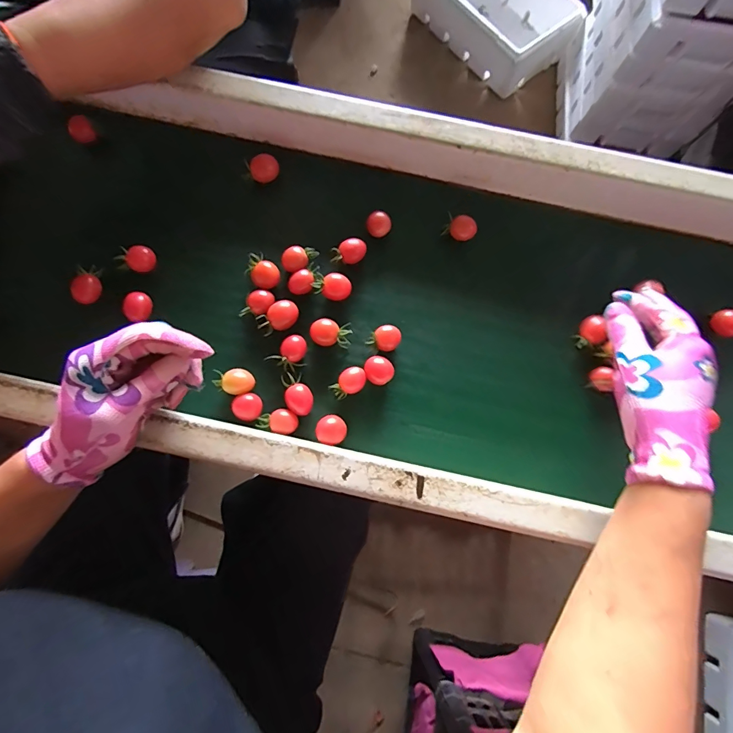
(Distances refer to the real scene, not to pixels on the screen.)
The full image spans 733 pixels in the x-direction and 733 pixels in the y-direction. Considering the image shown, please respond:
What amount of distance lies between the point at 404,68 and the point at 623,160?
3.312 ft

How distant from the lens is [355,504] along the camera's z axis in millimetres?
549

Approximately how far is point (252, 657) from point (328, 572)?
135 millimetres

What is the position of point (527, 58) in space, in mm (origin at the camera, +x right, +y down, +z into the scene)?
(406, -776, 1025)

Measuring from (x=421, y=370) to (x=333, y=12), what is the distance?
1.27m

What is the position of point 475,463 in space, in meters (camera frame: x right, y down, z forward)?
(0.103, 0.091, 0.383)

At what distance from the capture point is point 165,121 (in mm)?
451

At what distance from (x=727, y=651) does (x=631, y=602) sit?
87.1cm

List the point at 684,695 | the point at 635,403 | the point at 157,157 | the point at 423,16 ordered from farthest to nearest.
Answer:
1. the point at 423,16
2. the point at 157,157
3. the point at 635,403
4. the point at 684,695

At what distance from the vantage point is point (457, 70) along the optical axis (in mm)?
1155

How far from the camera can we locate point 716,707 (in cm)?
79.5

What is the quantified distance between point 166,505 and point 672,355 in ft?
2.21

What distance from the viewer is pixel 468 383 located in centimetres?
40.3

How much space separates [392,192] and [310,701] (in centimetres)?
60.3

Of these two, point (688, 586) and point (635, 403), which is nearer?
point (688, 586)

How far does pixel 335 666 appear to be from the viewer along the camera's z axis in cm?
82.3

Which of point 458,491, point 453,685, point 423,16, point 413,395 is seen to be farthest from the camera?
point 423,16

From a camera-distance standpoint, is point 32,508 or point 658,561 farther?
point 32,508

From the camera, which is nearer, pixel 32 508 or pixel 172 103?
pixel 32 508

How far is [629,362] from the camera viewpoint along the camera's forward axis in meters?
0.30

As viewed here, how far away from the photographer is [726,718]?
2.554 feet

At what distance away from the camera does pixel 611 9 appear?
900 millimetres

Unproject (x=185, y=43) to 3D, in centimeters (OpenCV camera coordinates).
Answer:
(-17.3, -30.9, 38.9)
